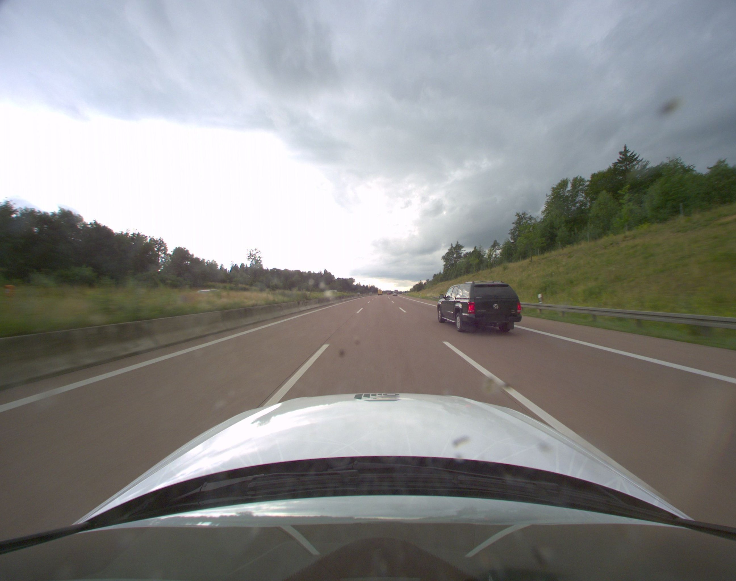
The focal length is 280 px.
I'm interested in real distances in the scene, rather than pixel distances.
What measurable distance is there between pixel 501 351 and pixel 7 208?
166ft

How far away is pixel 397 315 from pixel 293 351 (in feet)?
34.6

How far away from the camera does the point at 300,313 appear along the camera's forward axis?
19.1 m

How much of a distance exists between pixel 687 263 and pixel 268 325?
2278cm

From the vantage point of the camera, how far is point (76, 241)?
39465mm

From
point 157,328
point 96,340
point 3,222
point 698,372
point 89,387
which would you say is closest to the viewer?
point 89,387

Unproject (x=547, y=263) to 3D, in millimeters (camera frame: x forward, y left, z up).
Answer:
(32511, -20620, 2910)

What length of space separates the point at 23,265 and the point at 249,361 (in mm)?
48701

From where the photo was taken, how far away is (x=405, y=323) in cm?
1295

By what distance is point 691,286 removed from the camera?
1332 cm

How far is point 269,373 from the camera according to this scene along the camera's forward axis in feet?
17.0

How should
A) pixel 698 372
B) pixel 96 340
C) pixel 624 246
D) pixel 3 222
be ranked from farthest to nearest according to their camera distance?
pixel 3 222 > pixel 624 246 > pixel 96 340 > pixel 698 372

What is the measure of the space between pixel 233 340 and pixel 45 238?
1745 inches

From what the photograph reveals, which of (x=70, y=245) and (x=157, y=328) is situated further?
(x=70, y=245)

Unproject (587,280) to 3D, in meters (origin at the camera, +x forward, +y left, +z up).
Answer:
(20.98, -16.37, 0.60)

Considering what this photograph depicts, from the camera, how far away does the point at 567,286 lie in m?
22.4

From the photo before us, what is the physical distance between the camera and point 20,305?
241 inches

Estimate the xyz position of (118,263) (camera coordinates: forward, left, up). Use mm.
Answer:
(42118, 38993, 3780)

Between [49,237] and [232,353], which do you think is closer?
[232,353]

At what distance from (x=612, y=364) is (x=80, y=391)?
9479 mm

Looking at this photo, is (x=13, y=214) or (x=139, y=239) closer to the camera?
(x=13, y=214)

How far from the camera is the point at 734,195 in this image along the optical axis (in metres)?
29.7

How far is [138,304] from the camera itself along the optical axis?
764 centimetres
